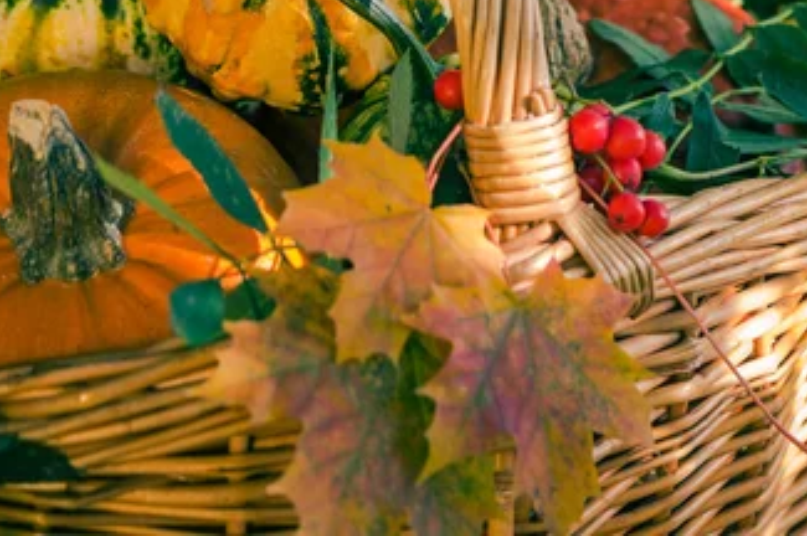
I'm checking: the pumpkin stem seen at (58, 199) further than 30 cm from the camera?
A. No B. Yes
B
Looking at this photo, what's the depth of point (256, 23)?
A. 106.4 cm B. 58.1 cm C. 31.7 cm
B
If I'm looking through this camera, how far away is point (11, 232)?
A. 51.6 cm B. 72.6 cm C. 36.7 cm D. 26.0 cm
A
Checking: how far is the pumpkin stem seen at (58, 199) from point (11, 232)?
1.8 cm
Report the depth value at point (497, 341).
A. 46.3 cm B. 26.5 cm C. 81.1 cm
A
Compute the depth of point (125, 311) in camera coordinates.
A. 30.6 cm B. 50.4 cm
B
